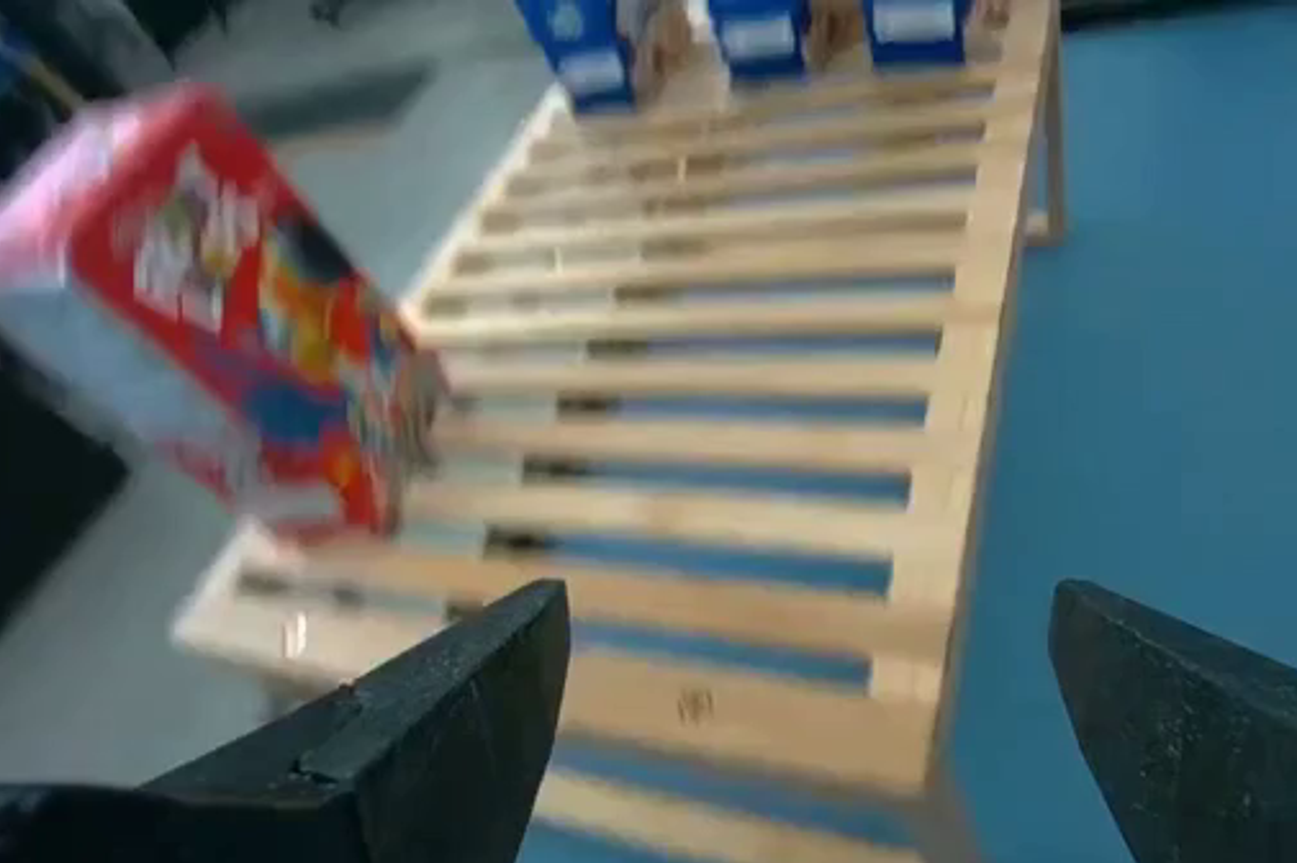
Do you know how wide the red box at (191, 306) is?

8.3 cm

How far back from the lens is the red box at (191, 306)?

21.2 cm

